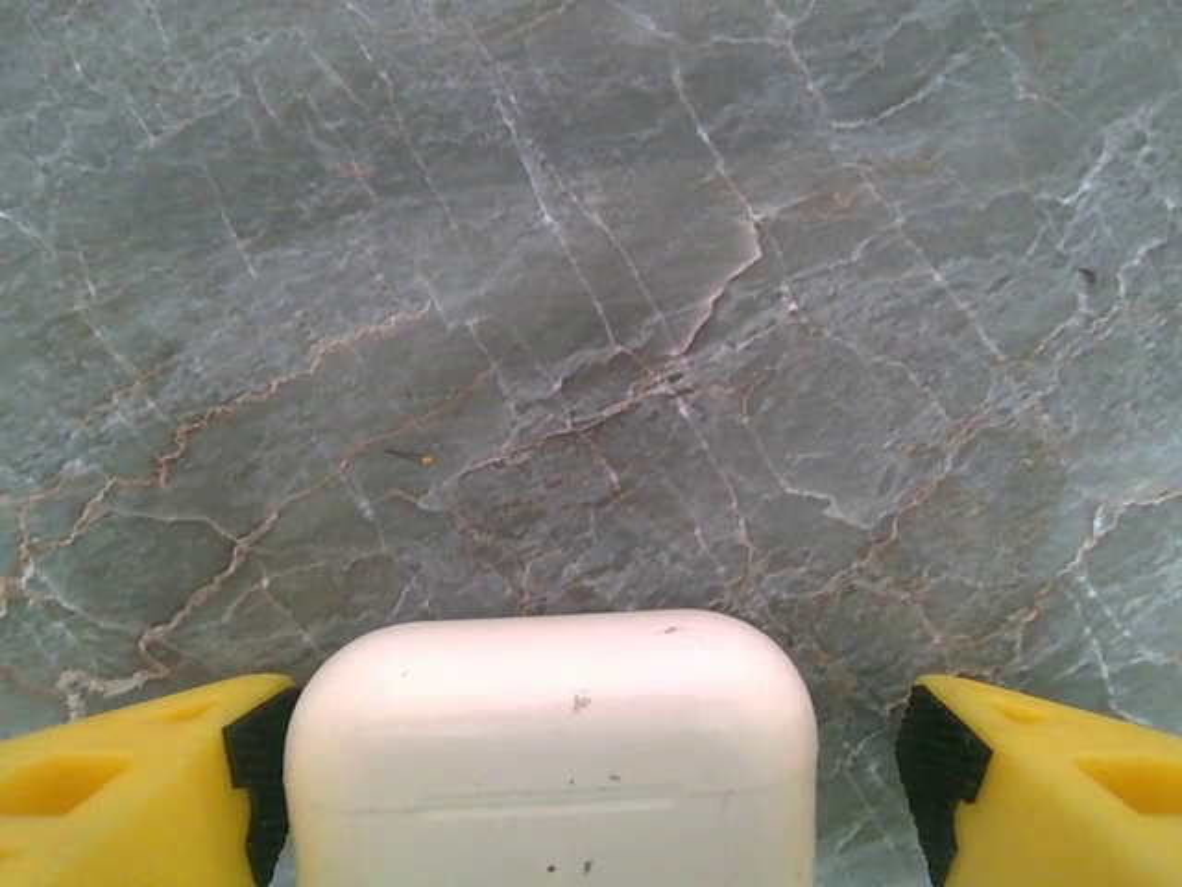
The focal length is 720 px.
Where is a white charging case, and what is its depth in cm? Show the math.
Location: (621, 749)
Endpoints: (287, 749), (815, 749)
Size in pixels = 815 − 287 = 528 px
Physical size ≈ 5.7 cm
Distance from the camera = focal length × physical size / size in pixels = 720 × 5.7 / 528 = 7.8 cm
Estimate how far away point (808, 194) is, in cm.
9.0
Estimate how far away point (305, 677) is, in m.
0.09
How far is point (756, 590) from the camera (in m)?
0.09
